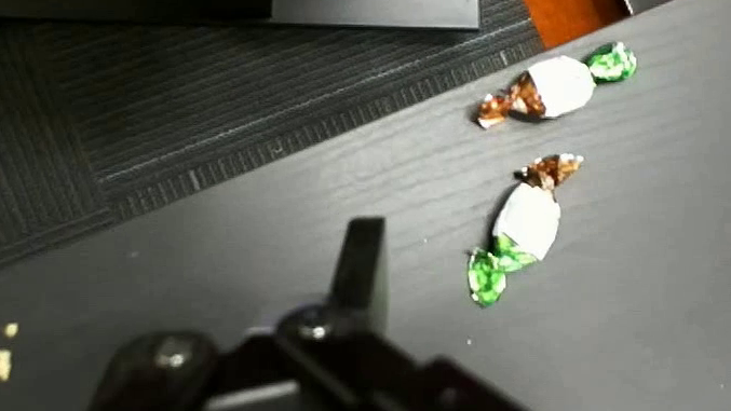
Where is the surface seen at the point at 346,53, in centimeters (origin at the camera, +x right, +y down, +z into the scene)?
(-2.5, -20.3, 105.0)

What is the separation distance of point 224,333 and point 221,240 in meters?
0.031

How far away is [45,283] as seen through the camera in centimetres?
26.2

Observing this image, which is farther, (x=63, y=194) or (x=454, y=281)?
(x=63, y=194)

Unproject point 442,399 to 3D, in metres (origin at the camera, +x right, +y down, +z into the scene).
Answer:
(0.009, 0.022, 0.093)

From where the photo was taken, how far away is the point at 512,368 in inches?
11.29

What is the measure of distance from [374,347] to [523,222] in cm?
17.5

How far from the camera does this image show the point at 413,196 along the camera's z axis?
284mm

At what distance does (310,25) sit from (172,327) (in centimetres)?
76.3

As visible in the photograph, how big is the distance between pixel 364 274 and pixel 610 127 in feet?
0.641

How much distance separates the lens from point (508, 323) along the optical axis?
0.943ft

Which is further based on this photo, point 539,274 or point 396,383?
point 539,274

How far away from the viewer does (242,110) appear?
1.026 m

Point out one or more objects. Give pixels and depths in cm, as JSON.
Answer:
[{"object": "sweets", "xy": [526, 219], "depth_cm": 27.9}]

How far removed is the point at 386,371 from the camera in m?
0.099

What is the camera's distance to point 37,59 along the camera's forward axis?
99.8cm

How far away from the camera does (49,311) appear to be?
0.859ft
